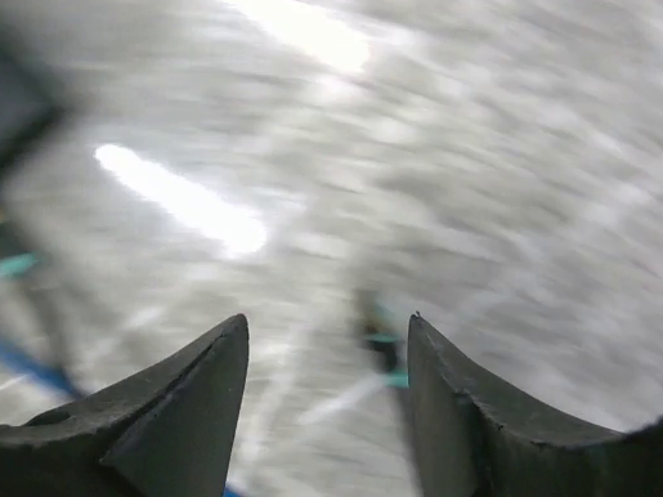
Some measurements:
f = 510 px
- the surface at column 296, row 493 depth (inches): 9
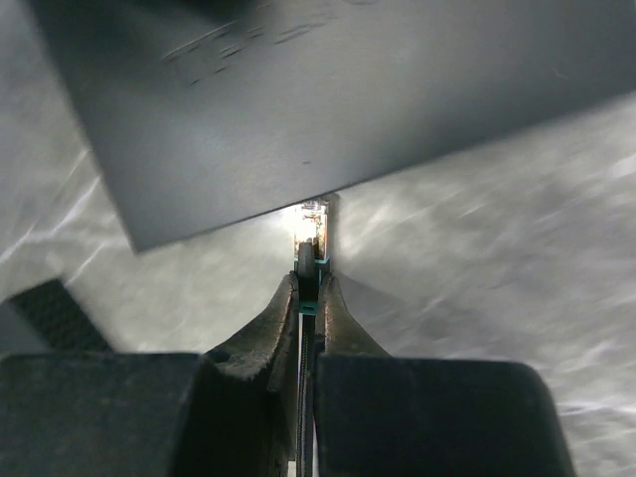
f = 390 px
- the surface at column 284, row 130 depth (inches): 5
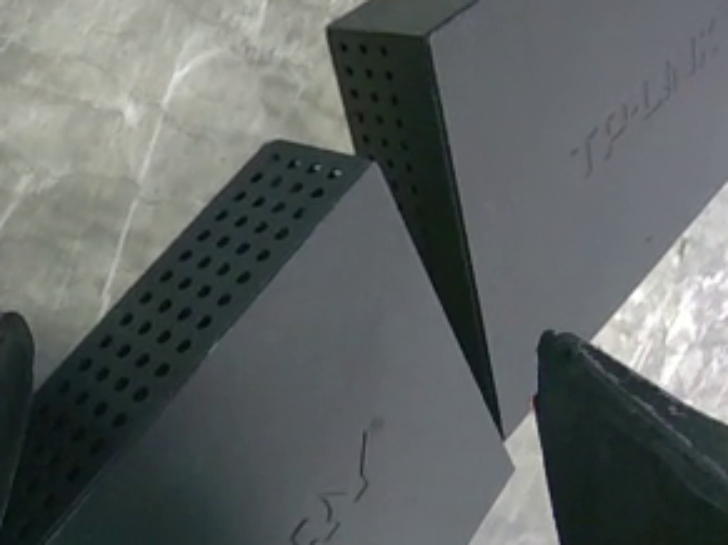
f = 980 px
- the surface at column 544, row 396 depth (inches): 6
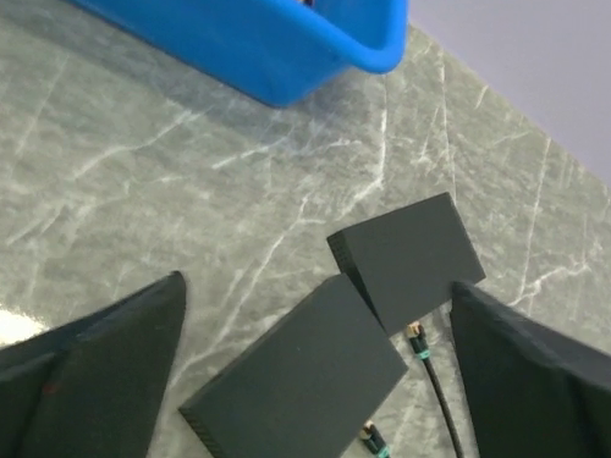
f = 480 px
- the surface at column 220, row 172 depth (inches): 15
